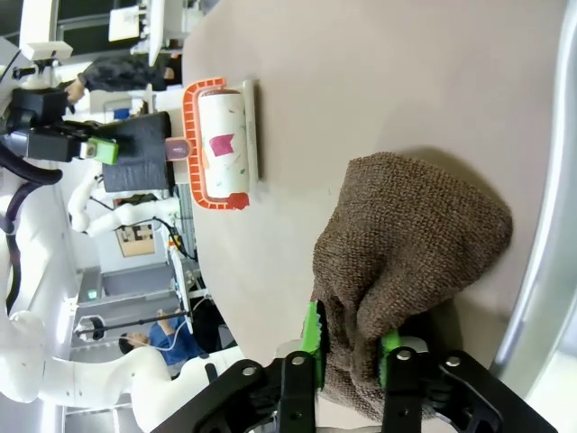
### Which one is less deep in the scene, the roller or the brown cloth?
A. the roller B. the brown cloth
B

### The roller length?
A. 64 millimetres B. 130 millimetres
B

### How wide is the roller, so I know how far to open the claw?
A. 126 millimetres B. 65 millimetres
B

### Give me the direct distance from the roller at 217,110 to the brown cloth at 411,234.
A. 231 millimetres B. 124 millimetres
A

